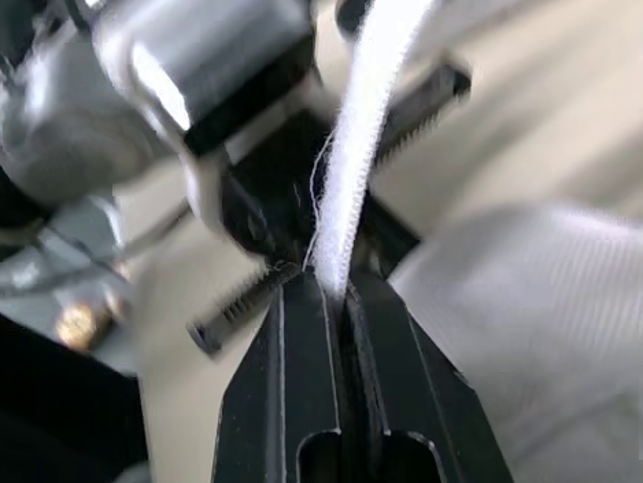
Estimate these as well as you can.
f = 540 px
<question>In this picture, how far from the camera is the white strap at 377,85 in meters?</question>
<answer>roughly 0.087 m</answer>
<question>Which one is less deep in the scene, pixel 343,424 or pixel 74,152?</question>
<answer>pixel 343,424</answer>
<question>Pixel 74,152 to the white strap at 377,85, how far in meters?</question>
<answer>roughly 0.175 m</answer>
<question>How far is pixel 106,132 from me, looking through this camera in meters?</question>
<answer>roughly 0.217 m</answer>
<question>how far is pixel 351,442 from pixel 343,424 in real life
I need it in meters.</question>
<answer>roughly 0.003 m</answer>
